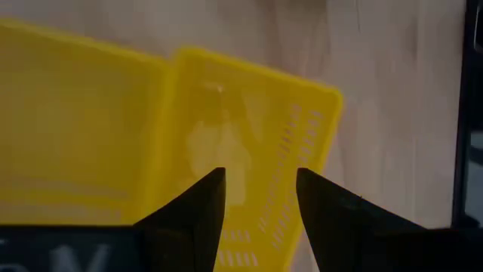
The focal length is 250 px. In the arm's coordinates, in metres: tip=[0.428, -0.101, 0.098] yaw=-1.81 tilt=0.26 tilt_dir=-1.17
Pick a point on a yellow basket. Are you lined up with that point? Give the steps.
Yellow basket: pixel (250, 118)
Going straight down, the gripper lands at: (230, 138)
Gap right in the image ≈ 0.018 m
Gap up in the image ≈ 0.017 m
Image right, in the arm's axes = (cos(yaw), sin(yaw)) = (cos(-1.81), sin(-1.81)) = (-0.237, -0.972)
Image up, in the arm's axes = (-sin(yaw), cos(yaw)) = (0.972, -0.237)
Move = gap right × image right + gap up × image up = 0.018 × (-0.237, -0.972) + 0.017 × (0.972, -0.237) = (0.012, -0.022) m
Target = tip + move = (0.428, -0.101) + (0.012, -0.022) = (0.440, -0.123) m
Distance to move = √(0.012² + (-0.022)²) = 0.025 m
Lined up (within 0.02 m)? 0.025 ≥ 0.02, so no
